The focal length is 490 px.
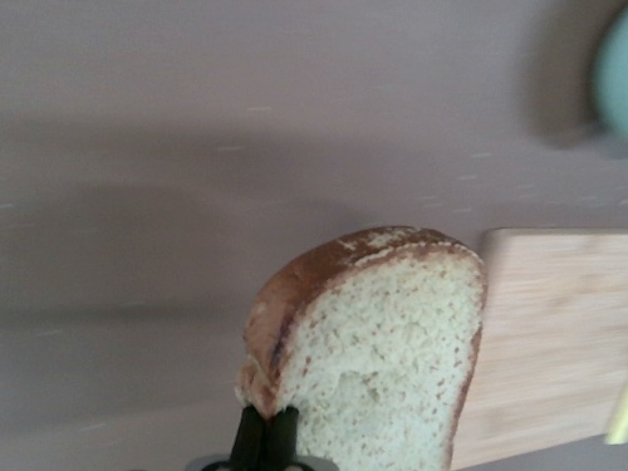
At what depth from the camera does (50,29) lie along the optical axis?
21.8 cm

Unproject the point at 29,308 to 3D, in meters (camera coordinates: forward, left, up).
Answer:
(0.257, 0.155, -0.040)

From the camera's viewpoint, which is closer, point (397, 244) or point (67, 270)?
point (397, 244)

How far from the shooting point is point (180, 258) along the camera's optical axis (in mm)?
281

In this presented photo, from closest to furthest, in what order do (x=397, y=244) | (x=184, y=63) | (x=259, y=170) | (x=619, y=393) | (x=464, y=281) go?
1. (x=397, y=244)
2. (x=464, y=281)
3. (x=184, y=63)
4. (x=259, y=170)
5. (x=619, y=393)

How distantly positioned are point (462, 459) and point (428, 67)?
0.349 m

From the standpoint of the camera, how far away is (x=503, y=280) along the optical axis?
1.218 feet

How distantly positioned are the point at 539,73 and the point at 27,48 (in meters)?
0.301

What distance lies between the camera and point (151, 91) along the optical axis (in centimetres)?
24.3

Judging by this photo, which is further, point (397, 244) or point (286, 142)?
point (286, 142)

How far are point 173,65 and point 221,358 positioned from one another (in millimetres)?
181

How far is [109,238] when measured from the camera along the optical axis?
0.261 metres

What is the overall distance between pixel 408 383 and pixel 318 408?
0.043 meters

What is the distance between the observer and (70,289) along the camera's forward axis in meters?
0.262

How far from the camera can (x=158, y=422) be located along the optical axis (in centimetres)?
31.5

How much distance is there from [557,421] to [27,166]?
507 millimetres

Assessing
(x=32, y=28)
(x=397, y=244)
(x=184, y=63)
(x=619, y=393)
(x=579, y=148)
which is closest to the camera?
(x=397, y=244)

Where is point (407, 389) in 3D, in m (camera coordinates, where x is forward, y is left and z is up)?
(0.188, -0.037, -0.061)

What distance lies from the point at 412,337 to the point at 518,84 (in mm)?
223

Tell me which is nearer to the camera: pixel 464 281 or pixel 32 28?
pixel 464 281

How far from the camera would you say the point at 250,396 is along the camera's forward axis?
155mm

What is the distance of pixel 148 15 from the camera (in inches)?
9.12

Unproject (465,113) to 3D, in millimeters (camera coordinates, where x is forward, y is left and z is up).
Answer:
(320, -98, 78)
